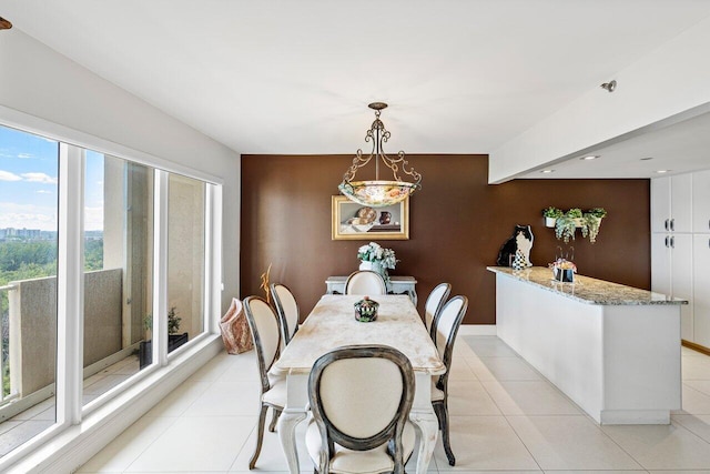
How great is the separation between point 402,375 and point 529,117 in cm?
274

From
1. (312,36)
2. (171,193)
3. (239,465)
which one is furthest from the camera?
(171,193)

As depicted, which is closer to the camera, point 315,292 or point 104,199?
point 104,199

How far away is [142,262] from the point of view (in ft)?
10.8

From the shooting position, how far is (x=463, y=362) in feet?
13.2

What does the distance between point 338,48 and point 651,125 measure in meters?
1.78

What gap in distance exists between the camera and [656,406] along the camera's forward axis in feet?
9.00

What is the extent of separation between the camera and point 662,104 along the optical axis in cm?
197

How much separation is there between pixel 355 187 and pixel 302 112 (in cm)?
104

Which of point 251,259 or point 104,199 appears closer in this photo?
point 104,199

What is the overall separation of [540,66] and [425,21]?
92 cm

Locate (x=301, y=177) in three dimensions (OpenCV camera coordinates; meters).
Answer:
(-0.72, -0.80, 5.02)

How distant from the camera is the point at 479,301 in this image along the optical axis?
16.3 ft

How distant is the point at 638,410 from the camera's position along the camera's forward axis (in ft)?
9.02

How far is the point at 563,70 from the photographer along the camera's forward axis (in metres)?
2.33

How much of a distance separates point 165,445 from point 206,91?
8.10 ft

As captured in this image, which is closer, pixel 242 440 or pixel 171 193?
pixel 242 440

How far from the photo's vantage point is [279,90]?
2725 millimetres

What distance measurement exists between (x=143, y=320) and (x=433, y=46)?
126 inches

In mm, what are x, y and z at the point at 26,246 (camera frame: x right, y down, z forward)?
(-1853, 56, 2123)

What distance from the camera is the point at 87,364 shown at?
8.73 feet

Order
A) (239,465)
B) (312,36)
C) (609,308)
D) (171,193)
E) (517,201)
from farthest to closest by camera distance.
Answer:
(517,201) → (171,193) → (609,308) → (239,465) → (312,36)

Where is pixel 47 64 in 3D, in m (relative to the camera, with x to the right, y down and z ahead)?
(-1.68, -0.94, 2.06)
